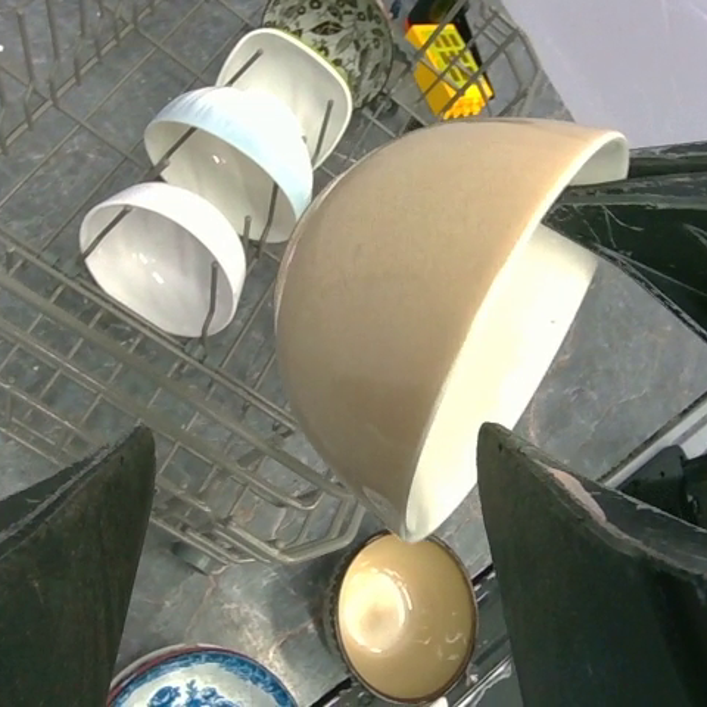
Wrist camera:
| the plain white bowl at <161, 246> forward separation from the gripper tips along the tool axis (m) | 0.259 |
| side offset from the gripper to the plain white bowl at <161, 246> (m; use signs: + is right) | -0.107 |
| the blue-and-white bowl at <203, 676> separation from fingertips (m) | 0.263 |
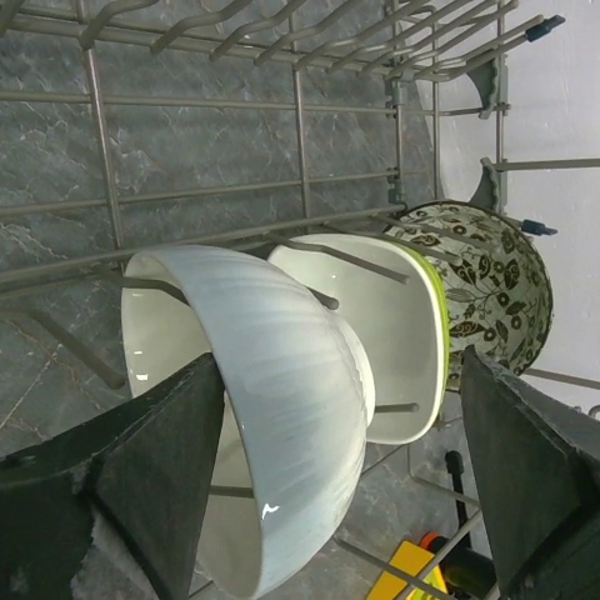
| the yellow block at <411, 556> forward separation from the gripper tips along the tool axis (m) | 0.041 |
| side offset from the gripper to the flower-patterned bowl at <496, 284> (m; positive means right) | 0.098 |
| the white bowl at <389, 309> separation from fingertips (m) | 0.095 |
